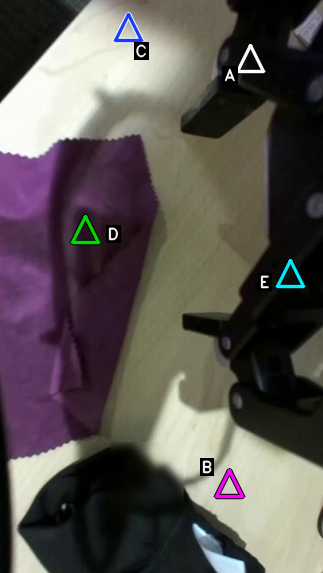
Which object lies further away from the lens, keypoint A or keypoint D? My answer is keypoint D.
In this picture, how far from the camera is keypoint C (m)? It's about 0.194 metres away.
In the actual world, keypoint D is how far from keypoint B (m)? roughly 0.202 metres
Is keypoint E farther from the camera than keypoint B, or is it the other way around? Keypoint B is further away.
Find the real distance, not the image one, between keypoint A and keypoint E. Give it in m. Somewhere around 0.065 metres.
